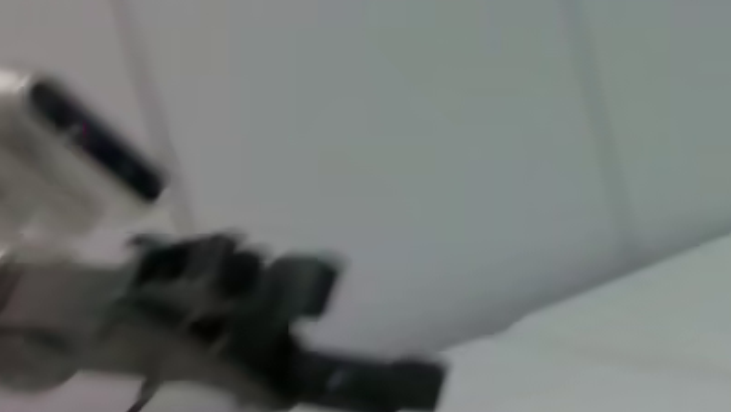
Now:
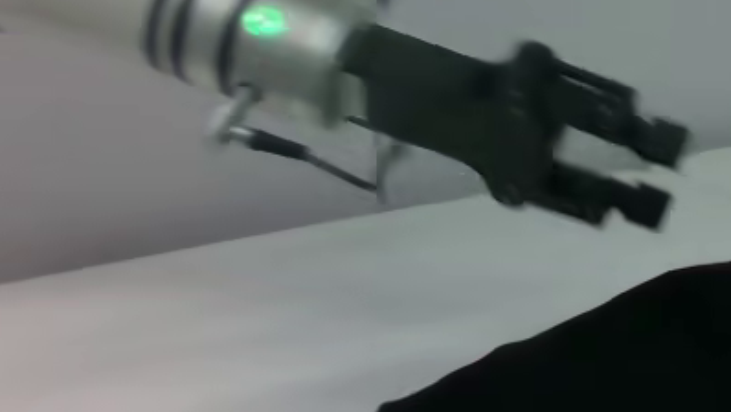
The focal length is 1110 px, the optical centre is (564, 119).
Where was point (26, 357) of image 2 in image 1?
out of view
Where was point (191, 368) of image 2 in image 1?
out of view
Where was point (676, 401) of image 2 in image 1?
out of view
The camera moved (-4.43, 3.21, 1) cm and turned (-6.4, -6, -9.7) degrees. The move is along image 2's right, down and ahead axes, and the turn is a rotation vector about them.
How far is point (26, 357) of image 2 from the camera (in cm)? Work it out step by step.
Same point in image 1: out of view, so can't triangulate
Depth ~ 59.2 cm
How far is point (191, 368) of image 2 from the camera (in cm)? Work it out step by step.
Same point in image 1: out of view, so can't triangulate
Depth ~ 56.6 cm
